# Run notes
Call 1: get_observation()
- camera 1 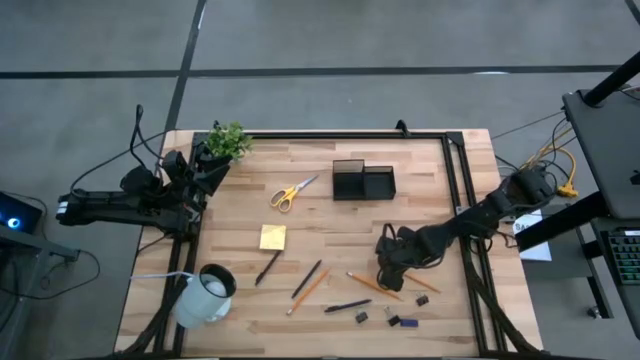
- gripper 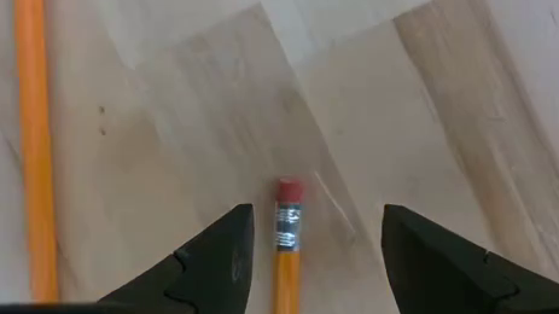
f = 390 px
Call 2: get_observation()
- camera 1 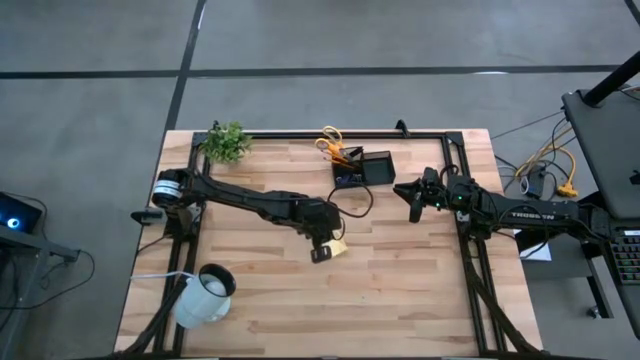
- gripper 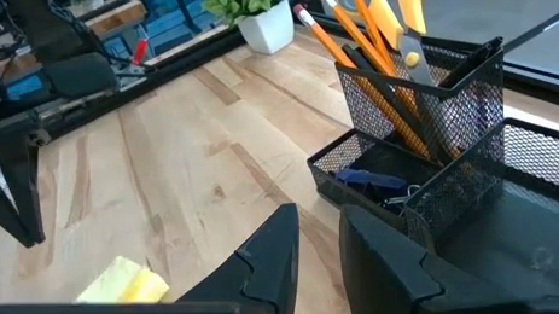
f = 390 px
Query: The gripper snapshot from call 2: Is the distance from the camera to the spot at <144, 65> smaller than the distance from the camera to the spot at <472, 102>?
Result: Nope
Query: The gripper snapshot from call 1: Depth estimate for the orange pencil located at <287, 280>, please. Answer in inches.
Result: 4.5 inches
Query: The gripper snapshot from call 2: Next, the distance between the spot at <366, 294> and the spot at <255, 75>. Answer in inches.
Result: 20.6 inches
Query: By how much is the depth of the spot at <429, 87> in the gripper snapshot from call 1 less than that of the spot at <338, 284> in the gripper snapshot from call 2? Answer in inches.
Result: 6.0 inches
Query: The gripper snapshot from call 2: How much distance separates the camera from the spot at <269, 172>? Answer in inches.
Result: 15.1 inches
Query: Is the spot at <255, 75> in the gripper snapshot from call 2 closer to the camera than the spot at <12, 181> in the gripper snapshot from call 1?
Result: Nope
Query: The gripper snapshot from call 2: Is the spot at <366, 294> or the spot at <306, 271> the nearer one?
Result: The spot at <366, 294>
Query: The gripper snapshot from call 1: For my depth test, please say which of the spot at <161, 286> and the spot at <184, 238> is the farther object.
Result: The spot at <184, 238>
